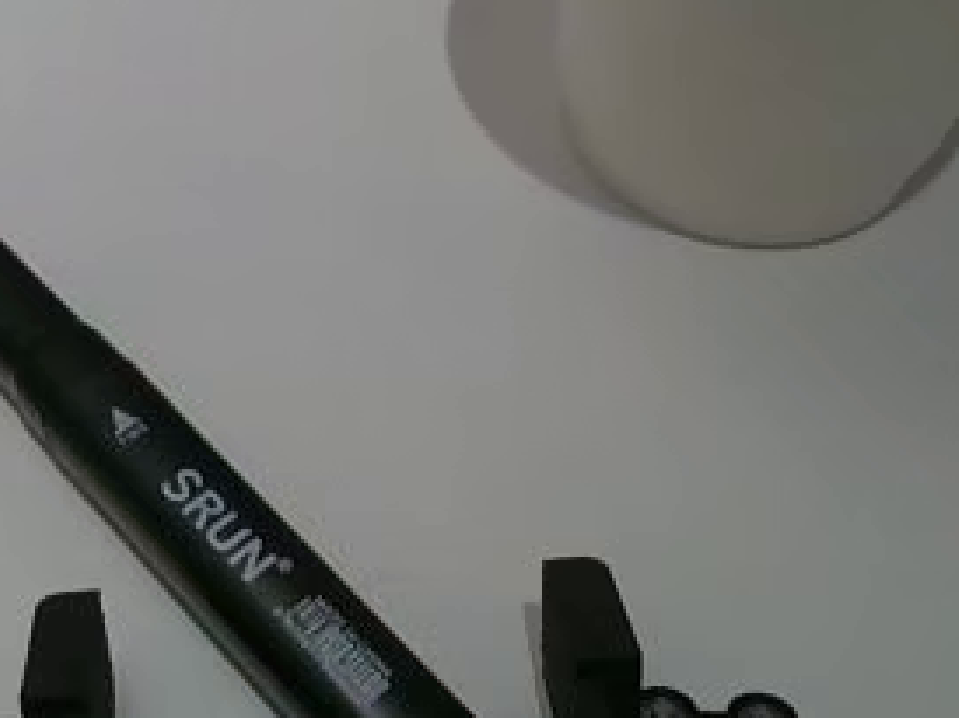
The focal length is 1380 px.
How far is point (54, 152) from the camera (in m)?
0.24
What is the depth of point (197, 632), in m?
0.19
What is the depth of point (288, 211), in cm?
23.4
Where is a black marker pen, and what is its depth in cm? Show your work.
Location: (232, 572)
Edges: (219, 643), (314, 551)
Size in pixels = √((314 - 219)² + (643 - 551)²) = 132 px
Actual size ≈ 1.7 cm
Depth = focal length · actual size / size in pixels = 1380 · 1.7 / 132 = 17.8 cm
